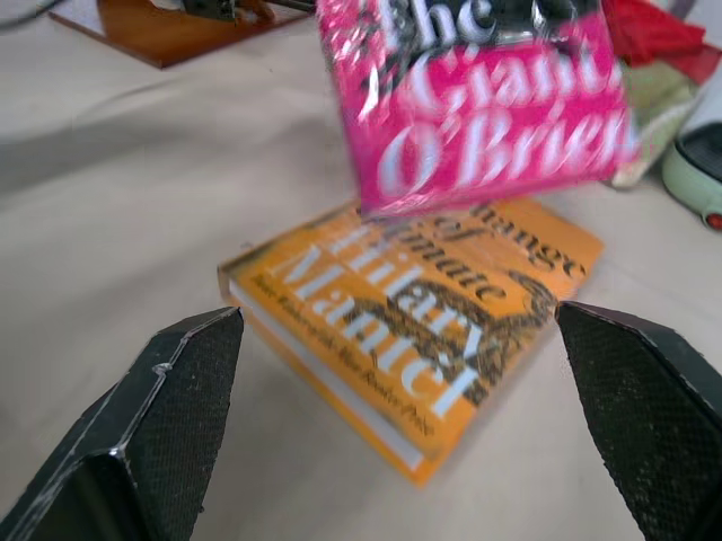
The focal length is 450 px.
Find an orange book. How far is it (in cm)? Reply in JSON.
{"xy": [407, 316], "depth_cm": 25.4}
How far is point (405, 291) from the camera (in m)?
0.267
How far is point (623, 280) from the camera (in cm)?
35.6
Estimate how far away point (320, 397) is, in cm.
24.2
